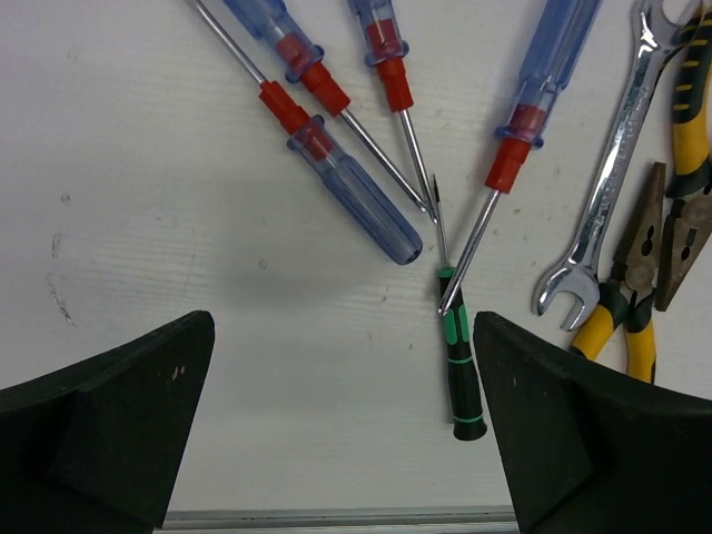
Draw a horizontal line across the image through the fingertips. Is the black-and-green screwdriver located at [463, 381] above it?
No.
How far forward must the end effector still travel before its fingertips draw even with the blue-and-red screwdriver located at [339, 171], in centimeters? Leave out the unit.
7.6
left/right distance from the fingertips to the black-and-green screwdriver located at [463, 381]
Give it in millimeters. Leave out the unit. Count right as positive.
62
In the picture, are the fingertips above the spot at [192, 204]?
No.
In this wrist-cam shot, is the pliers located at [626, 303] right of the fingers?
Yes.
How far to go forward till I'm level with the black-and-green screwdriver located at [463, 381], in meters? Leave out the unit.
0.021
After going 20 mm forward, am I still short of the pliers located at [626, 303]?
Yes.
